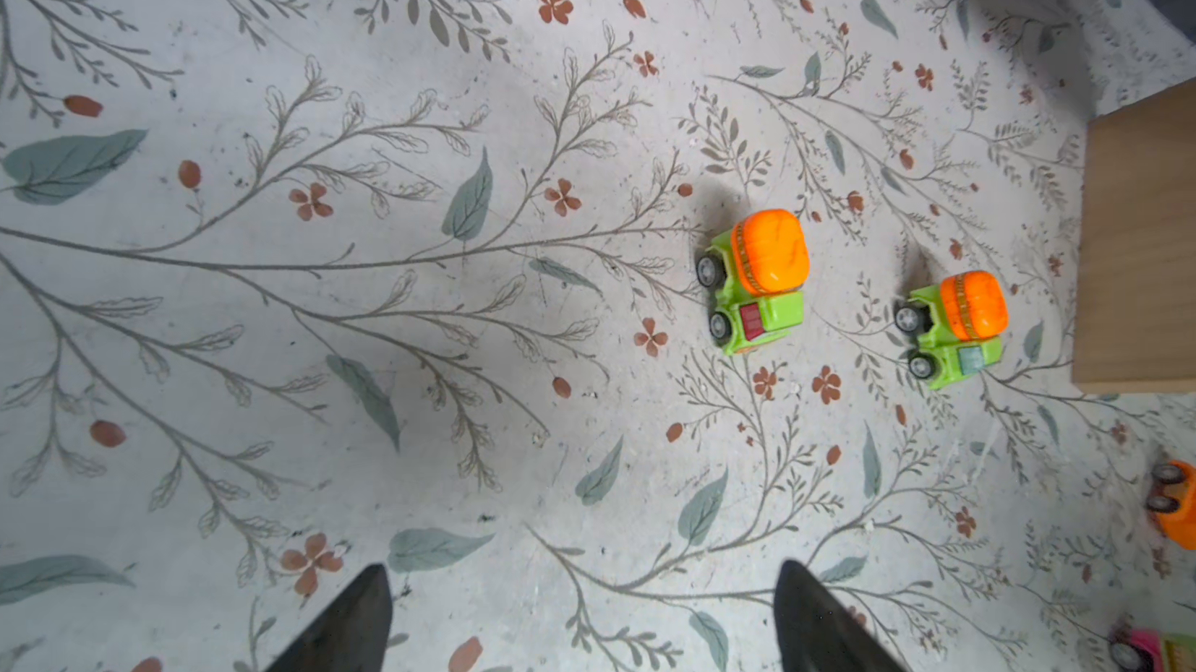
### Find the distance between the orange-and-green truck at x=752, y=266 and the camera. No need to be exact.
18 centimetres

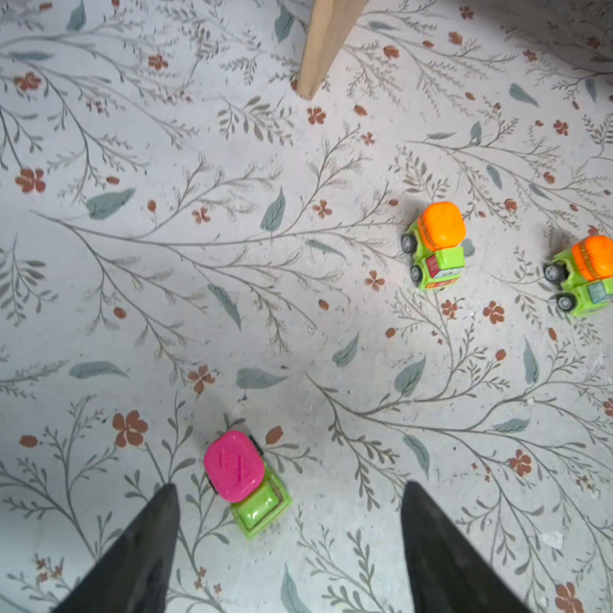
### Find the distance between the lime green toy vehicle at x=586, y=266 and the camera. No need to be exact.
24 centimetres

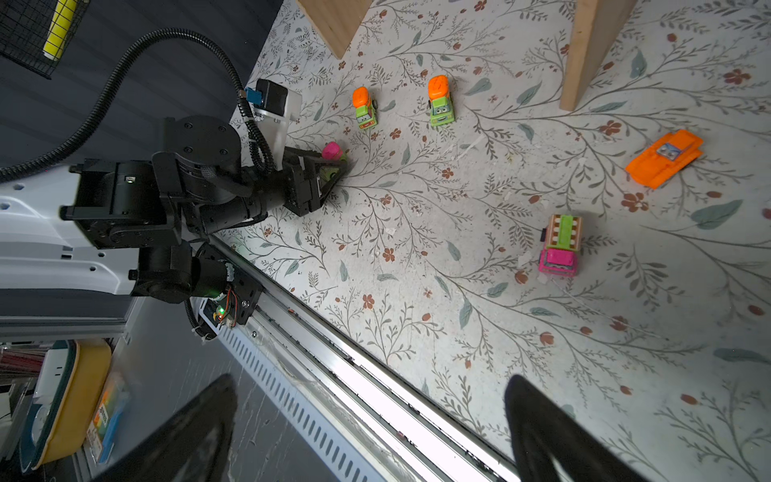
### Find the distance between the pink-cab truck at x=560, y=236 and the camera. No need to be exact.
24 centimetres

